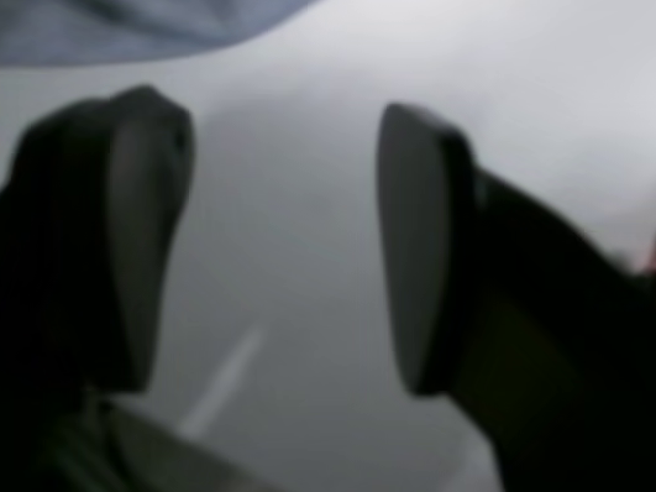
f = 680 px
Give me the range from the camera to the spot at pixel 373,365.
40.3 centimetres
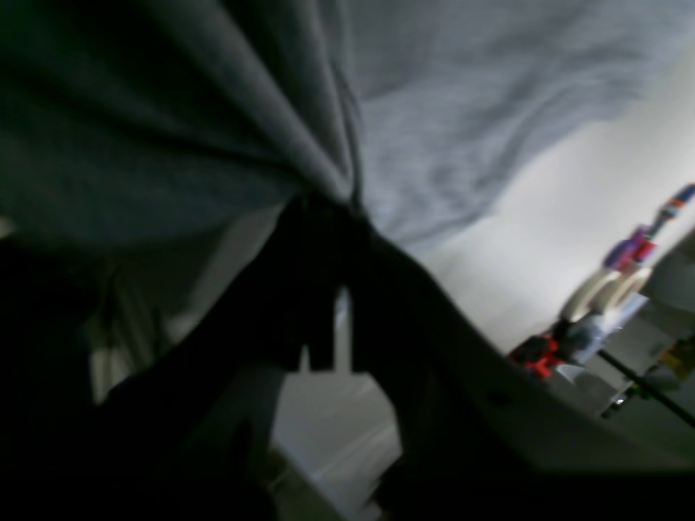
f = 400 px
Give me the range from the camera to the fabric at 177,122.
11.1 centimetres
